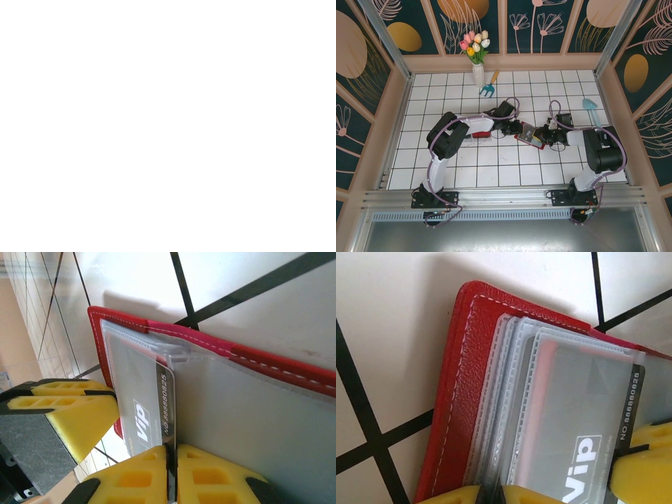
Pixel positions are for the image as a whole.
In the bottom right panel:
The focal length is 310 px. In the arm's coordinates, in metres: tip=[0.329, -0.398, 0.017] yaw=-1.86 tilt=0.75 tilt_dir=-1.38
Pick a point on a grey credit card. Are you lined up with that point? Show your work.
Grey credit card: at (576, 430)
Spot straight below the gripper: (490, 498)
Gap right in the picture ≈ 0.033 m
Gap up in the picture ≈ 0.017 m
Picture right, in the arm's axes = (cos(yaw), sin(yaw)) = (cos(-1.86), sin(-1.86)) = (-0.285, -0.958)
Picture up, in the arm's axes = (-sin(yaw), cos(yaw)) = (0.958, -0.285)
Move = gap right × picture right + gap up × picture up = 0.033 × (-0.285, -0.958) + 0.017 × (0.958, -0.285) = (0.007, -0.036) m
Target = tip + move = (0.329, -0.398) + (0.007, -0.036) = (0.336, -0.434) m
Distance to move = √(0.007² + (-0.036)²) = 0.037 m
Lined up (within 0.02 m)? 0.037 ≥ 0.02, so no
